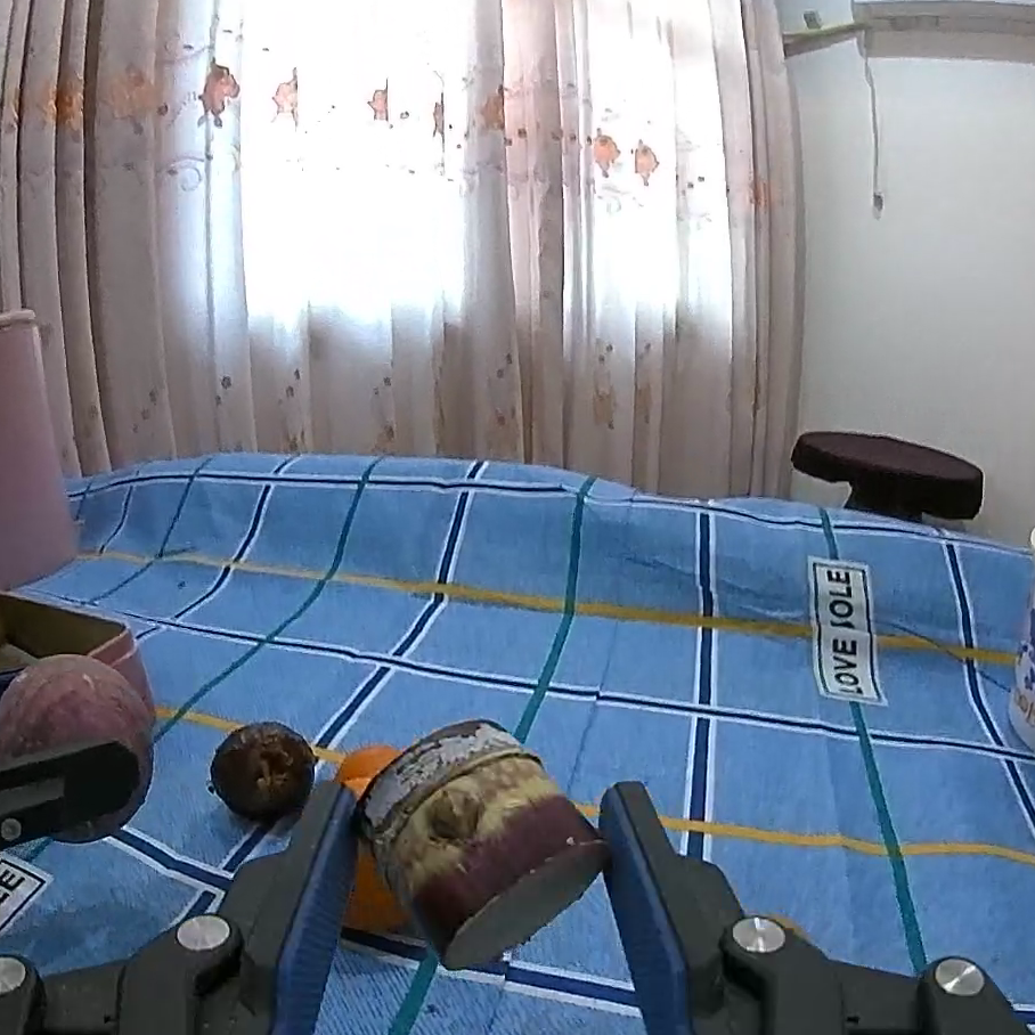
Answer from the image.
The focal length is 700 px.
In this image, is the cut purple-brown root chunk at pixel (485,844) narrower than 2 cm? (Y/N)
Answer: N
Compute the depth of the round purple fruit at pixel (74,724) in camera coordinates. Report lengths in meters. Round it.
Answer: 0.15 m
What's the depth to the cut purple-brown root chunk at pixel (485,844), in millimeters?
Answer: 98 mm
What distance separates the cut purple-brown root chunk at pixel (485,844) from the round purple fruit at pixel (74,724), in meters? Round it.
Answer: 0.11 m
